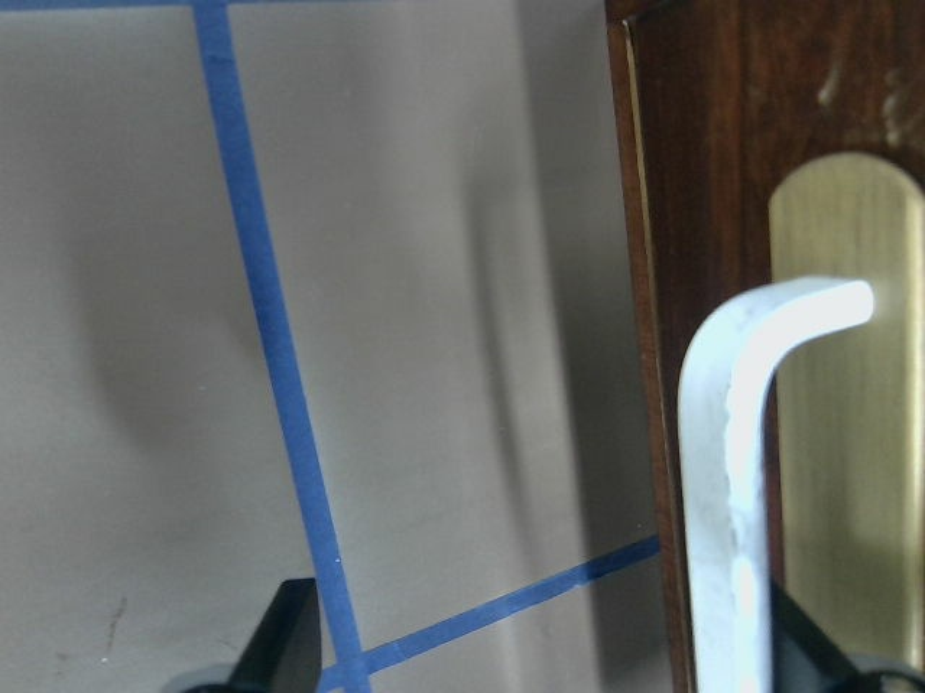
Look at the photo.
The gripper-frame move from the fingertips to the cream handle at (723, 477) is 1.4 inches to the right, 1.5 inches up and 1.2 inches back.
